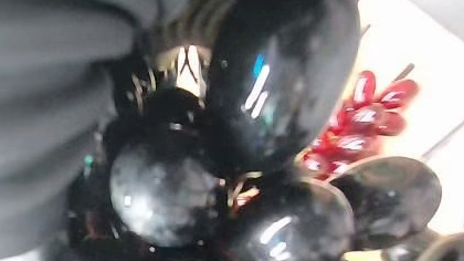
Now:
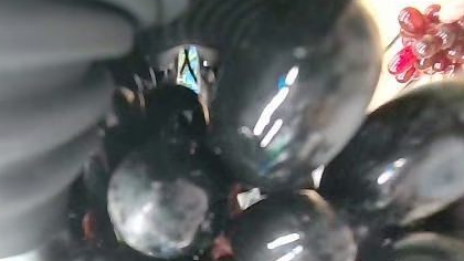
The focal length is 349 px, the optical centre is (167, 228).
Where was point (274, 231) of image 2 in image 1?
moved
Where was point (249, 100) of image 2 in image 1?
moved
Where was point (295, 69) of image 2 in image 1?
moved
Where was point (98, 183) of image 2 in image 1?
moved
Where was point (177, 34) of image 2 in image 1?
on the gripper
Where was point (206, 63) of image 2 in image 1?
on the gripper
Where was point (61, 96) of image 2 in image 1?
on the gripper
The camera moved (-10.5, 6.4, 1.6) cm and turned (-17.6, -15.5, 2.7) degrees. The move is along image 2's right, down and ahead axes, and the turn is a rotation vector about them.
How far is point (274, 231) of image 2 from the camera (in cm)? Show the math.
Match in image 1: it moved, so can't triangulate
Estimated depth ≈ 7.5 cm
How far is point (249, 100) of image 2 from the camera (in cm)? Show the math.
Match in image 1: it moved, so can't triangulate
Estimated depth ≈ 6.7 cm
